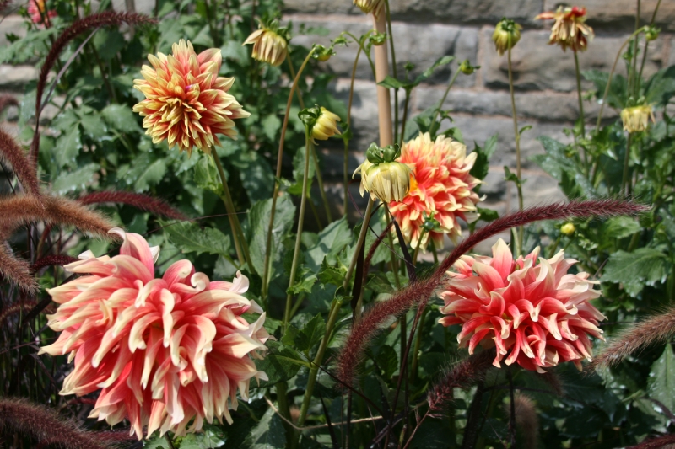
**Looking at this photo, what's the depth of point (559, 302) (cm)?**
75.5 cm.

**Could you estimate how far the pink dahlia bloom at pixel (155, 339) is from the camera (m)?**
0.700 m.

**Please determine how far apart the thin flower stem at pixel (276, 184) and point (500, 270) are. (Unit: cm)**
26.5 cm.

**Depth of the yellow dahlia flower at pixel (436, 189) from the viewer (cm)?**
92.8 cm.

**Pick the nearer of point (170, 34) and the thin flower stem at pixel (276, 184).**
The thin flower stem at pixel (276, 184).

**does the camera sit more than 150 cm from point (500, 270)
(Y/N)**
N.

